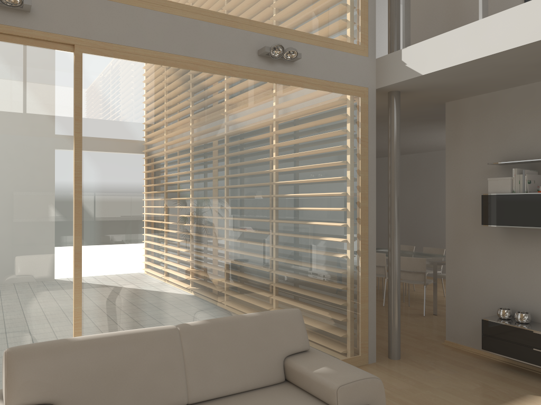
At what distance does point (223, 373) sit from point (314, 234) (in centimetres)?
178

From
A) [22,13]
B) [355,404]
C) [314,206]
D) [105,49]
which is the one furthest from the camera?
[314,206]

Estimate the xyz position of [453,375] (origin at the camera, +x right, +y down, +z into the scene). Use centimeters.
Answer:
(166, 158, 426)

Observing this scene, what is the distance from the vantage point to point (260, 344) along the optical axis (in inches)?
115

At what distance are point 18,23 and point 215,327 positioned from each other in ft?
7.60

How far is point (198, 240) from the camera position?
366 centimetres

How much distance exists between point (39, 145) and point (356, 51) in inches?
116

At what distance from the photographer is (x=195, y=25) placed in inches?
144

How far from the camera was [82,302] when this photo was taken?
127 inches

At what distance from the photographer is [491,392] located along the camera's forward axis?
3.88 m

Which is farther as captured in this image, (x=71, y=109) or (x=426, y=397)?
(x=426, y=397)

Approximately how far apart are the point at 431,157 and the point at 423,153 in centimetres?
25

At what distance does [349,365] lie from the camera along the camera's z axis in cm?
286

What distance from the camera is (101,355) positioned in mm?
2468

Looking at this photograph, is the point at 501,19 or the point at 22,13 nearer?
the point at 22,13

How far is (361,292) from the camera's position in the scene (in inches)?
178

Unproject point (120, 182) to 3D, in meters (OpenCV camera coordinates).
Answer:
(-1.07, -0.14, 3.35)

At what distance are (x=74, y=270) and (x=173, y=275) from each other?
2.32 feet

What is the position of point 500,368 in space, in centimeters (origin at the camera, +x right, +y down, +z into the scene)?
(218, 158, 445)

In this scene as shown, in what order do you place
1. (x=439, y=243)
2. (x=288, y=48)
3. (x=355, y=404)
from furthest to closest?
(x=439, y=243) → (x=288, y=48) → (x=355, y=404)

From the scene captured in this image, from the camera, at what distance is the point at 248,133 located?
3.89 m

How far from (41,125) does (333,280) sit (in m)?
2.73

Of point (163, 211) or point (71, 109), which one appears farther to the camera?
point (163, 211)
